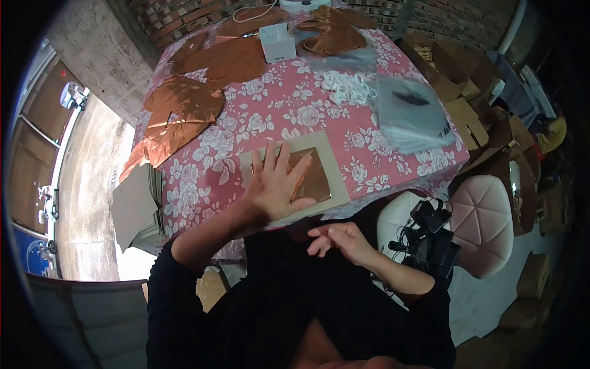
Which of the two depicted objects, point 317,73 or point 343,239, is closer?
point 343,239

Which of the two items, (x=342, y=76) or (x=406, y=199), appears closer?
(x=342, y=76)

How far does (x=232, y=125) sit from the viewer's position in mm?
419

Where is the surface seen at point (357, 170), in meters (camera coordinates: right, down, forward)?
(0.118, -0.015, 0.365)

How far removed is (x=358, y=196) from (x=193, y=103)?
497 mm

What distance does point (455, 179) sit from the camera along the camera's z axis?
1.005m

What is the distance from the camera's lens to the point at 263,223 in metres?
0.323

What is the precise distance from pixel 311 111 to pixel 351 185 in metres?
0.191

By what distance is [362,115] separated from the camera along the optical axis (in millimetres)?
406

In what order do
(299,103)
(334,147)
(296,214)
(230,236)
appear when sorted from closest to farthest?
1. (230,236)
2. (296,214)
3. (334,147)
4. (299,103)

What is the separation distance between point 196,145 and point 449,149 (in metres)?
0.632

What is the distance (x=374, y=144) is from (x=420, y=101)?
21.6 centimetres

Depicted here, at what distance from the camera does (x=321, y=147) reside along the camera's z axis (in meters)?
0.384

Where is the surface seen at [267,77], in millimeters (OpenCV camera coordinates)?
(-84, -277, 461)

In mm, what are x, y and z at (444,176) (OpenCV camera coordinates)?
(454, -5, 456)

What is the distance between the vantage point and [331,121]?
0.405 metres

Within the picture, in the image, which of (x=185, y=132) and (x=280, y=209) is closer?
(x=280, y=209)

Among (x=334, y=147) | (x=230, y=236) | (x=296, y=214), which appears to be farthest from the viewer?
(x=334, y=147)

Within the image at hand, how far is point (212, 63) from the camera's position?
1.694 feet

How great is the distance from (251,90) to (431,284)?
0.624 meters

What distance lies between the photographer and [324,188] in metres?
0.355

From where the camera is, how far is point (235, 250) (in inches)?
40.78

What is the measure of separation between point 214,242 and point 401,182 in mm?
374
